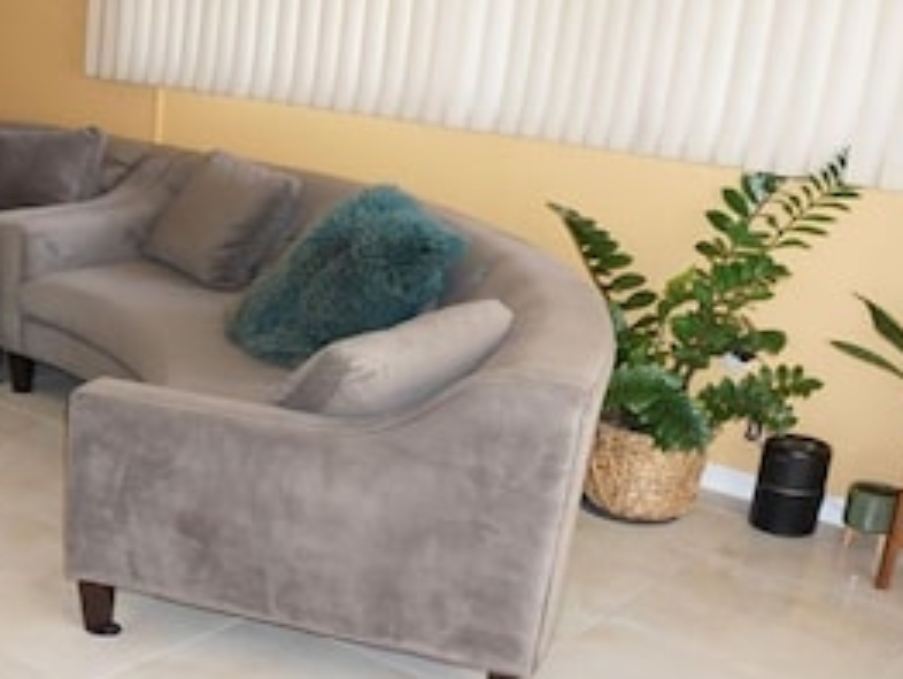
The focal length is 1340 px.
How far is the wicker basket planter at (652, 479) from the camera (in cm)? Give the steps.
Opposite edges: (587, 462), (697, 494)
Real size ≈ 32.7 cm
Size in pixels = sqrt((697 - 587)^2 + (494 - 462)^2) = 115 px
Distance = focal length * real size / size in pixels = 1340 * 32.7 / 115 = 381.0 cm
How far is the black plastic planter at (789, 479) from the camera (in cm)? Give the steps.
Opposite edges: (800, 434), (780, 537)
Real size ≈ 30.1 cm
Size in pixels = sqrt((800 - 780)^2 + (537 - 434)^2) = 105 px
Distance = focal length * real size / size in pixels = 1340 * 30.1 / 105 = 384.1 cm
